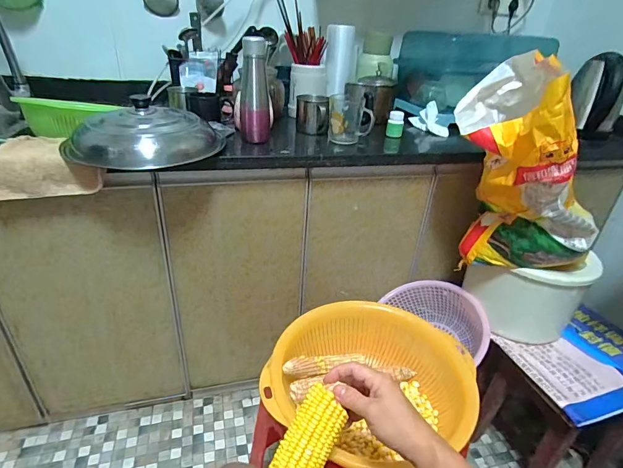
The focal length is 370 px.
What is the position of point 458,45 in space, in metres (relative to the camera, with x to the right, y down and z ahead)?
(0.442, -0.565, 1.122)

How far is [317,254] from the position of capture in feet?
3.360

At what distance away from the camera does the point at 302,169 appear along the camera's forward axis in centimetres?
88.6

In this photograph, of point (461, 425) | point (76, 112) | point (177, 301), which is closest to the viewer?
point (461, 425)

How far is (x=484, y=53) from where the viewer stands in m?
1.182

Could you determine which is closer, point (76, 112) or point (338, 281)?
point (76, 112)

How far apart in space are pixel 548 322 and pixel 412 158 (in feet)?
1.797

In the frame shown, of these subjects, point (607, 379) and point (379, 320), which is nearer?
point (379, 320)

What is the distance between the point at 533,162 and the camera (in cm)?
69.3

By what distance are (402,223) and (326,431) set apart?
0.711 metres

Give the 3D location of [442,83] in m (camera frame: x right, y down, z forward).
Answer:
(0.416, -0.474, 1.184)

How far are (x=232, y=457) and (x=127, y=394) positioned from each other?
354 mm

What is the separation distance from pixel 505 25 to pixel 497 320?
104.3 cm

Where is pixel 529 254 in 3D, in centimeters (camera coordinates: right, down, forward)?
(49.1, 4.7, 84.3)

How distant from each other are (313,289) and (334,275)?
73 mm

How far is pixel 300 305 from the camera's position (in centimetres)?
108.1

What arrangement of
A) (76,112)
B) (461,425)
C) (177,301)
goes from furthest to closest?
(177,301) → (76,112) → (461,425)

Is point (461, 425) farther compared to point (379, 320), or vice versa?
point (379, 320)

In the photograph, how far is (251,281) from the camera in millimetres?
1001

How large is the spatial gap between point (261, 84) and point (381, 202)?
0.416 m

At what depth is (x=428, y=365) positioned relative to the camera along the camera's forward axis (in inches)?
25.97

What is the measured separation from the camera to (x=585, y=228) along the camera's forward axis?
770 millimetres

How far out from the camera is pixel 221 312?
1014mm
